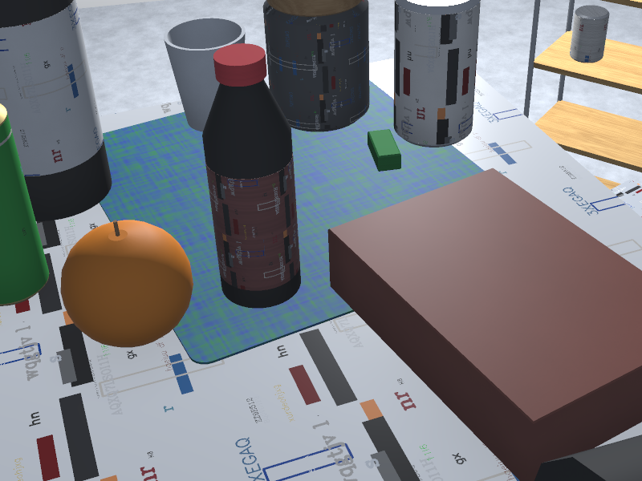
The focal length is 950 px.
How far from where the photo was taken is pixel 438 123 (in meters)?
0.76

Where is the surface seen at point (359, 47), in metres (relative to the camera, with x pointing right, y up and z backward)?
(0.032, 0.158, -0.777)

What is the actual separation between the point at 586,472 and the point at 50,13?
511 millimetres

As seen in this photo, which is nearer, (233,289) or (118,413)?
(118,413)

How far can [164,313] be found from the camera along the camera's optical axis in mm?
567

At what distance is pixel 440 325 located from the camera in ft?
1.74

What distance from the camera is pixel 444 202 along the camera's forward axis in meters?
0.63

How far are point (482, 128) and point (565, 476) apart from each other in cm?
57.6

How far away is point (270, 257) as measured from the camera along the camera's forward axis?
23.70 inches

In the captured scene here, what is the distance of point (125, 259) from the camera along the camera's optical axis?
0.56m

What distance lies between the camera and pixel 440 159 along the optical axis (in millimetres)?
767

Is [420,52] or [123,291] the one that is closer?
[123,291]

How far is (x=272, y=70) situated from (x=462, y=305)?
0.33 meters

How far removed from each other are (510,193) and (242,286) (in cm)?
18.9

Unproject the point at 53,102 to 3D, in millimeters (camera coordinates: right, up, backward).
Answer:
(-188, 97, -666)

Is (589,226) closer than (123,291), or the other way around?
(123,291)

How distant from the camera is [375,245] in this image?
0.59 metres
